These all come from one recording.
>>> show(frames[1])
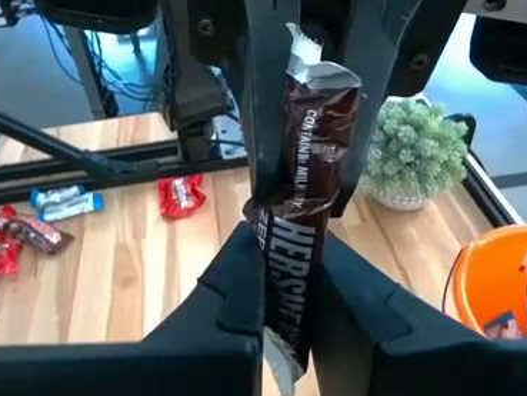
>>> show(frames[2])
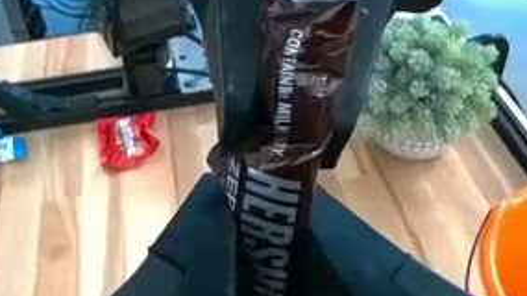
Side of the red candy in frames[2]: left.
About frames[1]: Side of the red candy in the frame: left.
